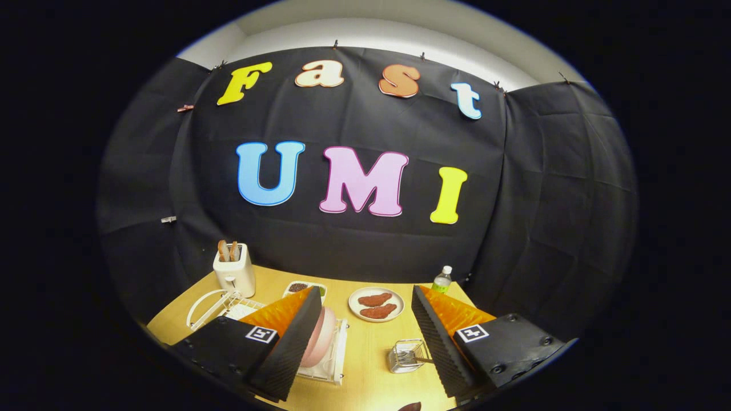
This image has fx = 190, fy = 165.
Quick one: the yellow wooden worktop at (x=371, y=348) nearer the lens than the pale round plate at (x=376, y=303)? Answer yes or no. yes
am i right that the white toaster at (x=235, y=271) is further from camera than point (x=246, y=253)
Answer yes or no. no
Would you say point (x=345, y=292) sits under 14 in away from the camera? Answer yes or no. no
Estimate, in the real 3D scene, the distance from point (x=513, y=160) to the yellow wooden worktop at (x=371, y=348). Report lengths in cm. 116
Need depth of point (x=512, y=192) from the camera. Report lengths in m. 0.79
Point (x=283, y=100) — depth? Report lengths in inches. 23
